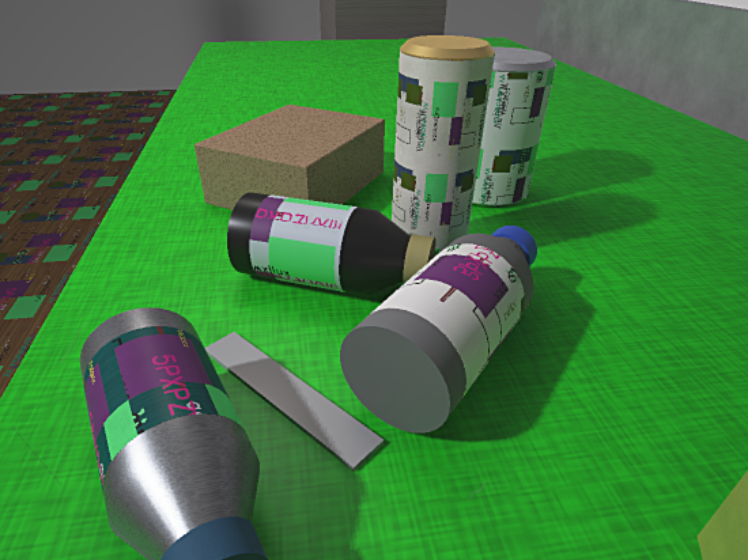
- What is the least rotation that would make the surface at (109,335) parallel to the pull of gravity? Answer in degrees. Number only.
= 68
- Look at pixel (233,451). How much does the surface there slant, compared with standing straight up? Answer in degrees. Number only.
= 38
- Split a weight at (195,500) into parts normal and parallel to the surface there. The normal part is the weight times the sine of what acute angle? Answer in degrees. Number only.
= 62
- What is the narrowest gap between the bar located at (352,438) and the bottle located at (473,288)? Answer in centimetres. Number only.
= 0.8
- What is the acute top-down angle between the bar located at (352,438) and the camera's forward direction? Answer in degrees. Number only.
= 49
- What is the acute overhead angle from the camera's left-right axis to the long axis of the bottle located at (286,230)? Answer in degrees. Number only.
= 16
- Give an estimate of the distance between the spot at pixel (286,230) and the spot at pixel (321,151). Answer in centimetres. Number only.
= 11.5
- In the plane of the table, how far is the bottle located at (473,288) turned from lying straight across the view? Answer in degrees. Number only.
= 56
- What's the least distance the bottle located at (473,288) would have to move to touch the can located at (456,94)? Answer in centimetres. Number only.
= 2.2
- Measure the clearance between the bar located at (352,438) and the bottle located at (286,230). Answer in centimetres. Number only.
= 4.6
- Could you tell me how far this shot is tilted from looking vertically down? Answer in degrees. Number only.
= 57
